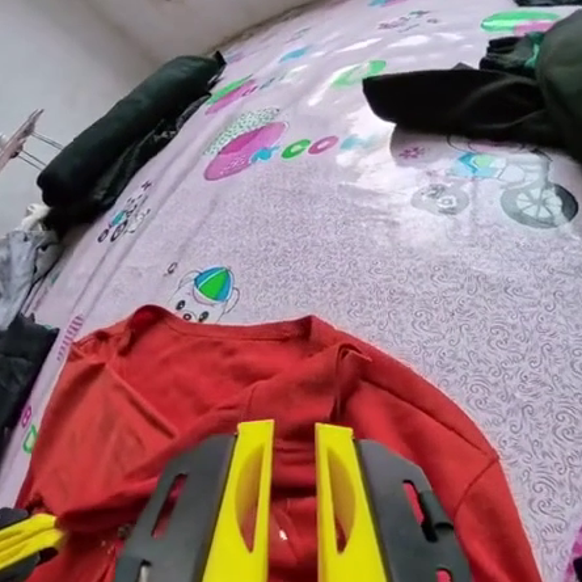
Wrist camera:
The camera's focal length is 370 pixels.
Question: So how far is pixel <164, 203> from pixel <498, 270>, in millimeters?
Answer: Close to 470 mm.

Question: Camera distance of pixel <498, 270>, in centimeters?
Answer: Its depth is about 22.3 cm.

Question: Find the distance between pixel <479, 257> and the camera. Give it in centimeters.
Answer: That's 23.6 cm.

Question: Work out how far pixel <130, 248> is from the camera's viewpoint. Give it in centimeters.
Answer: It's about 51.8 cm away.

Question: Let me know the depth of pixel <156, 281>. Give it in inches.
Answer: That's 16.5 in.

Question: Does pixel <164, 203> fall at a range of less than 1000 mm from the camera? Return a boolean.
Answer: True

